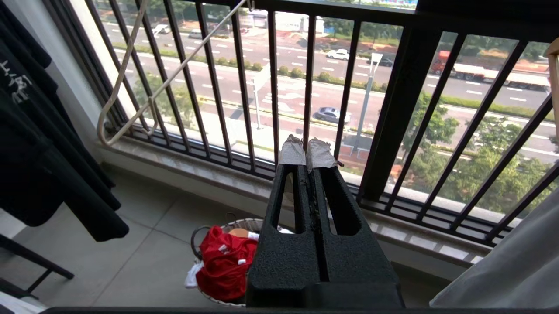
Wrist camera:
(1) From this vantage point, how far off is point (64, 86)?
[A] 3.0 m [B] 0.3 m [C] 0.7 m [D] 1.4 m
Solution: D
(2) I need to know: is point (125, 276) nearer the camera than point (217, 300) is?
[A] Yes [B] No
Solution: B
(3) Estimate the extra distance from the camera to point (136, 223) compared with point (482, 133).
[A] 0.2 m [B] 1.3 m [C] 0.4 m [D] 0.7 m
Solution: D
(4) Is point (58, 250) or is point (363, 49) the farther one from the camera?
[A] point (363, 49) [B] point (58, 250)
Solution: B
